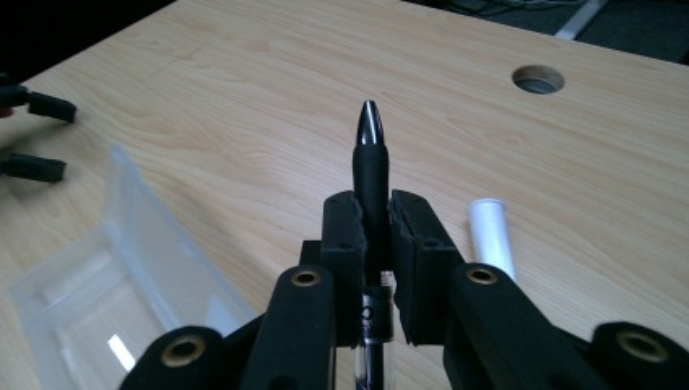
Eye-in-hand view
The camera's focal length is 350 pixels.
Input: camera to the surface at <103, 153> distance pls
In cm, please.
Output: 36.0 cm, roughly.
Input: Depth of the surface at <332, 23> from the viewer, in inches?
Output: Roughly 18.4 in.
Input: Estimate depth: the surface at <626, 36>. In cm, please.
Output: Close to 133.0 cm.
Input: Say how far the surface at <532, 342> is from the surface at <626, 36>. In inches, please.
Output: That's roughly 69.4 in.
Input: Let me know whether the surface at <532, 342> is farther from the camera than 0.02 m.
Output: yes
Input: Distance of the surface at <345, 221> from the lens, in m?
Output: Around 0.088 m.
